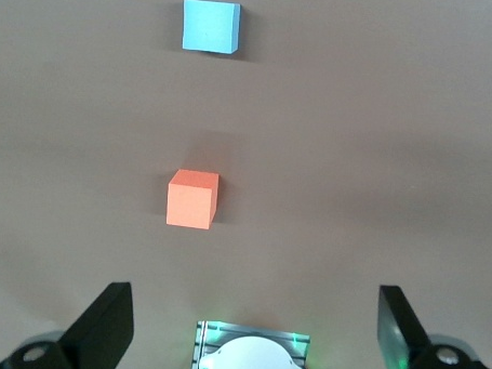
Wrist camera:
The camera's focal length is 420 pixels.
1. Is the sky-blue block at column 211, row 22 too wide to be grasped by fingers that can open only to 12 centimeters? Return a boolean.
false
2. Judging by the image, which way, down or up, should the orange block at column 191, row 195 go to reach the sky-blue block at column 211, row 22?
up
3. With fingers that open to 12 centimeters, is the orange block at column 191, row 195 narrow enough for the gripper to close around it? Return a boolean.
true
